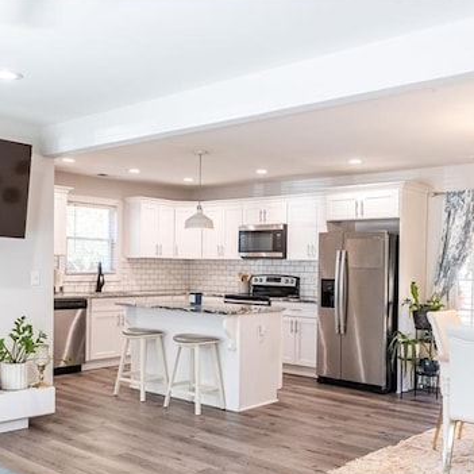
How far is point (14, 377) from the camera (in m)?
4.70
